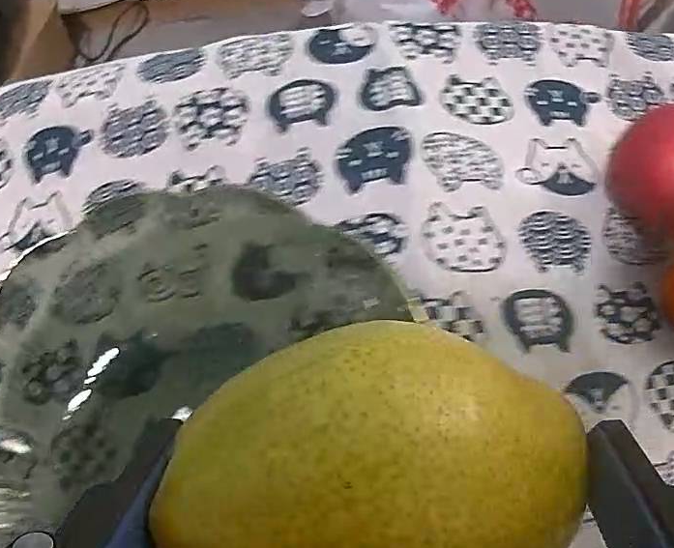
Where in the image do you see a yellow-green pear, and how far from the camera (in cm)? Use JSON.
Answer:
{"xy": [371, 481], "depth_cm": 7.9}

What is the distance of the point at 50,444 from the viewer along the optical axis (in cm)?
26.7

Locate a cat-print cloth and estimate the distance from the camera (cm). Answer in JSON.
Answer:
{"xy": [294, 117], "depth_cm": 31.6}

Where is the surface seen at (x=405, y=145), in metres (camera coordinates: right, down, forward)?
(0.034, -0.064, 0.291)

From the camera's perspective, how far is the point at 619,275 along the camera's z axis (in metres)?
0.285

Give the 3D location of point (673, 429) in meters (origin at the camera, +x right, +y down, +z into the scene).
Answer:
(0.164, 0.078, 0.251)

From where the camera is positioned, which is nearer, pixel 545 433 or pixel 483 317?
pixel 545 433

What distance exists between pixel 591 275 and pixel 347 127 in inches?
5.86

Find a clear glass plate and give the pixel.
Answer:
[159,291]

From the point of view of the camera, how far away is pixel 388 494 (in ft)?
0.258

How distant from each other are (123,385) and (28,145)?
0.535 ft

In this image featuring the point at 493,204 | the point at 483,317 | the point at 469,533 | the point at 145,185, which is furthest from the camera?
the point at 145,185

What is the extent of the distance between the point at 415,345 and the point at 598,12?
2.292 feet

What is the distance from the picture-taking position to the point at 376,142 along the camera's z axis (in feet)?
0.976

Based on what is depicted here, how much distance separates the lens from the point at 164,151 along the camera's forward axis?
1.046 ft

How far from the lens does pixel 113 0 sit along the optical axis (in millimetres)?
846

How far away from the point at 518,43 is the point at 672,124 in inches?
4.53

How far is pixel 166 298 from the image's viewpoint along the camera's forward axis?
0.295 meters

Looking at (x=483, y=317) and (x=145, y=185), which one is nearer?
(x=483, y=317)

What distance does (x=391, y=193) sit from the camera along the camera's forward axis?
0.932 ft
